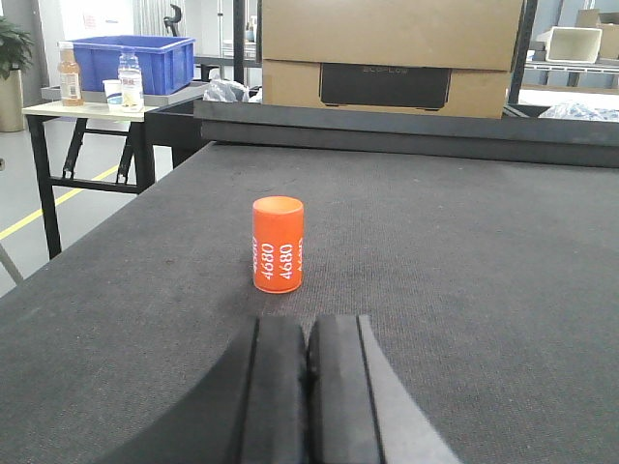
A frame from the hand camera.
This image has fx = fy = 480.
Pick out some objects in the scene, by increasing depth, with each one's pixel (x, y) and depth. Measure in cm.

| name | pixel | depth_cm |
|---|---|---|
| orange cylinder | [278, 235] | 41.4 |
| cardboard box | [470, 34] | 85.8 |
| cardboard box | [462, 93] | 89.9 |
| clear plastic bottle | [130, 75] | 133.6 |
| white cup | [112, 88] | 138.5 |
| clear plastic bottle | [69, 69] | 141.5 |
| blue plastic bin | [166, 63] | 150.5 |
| clear plastic bag | [571, 109] | 157.9 |

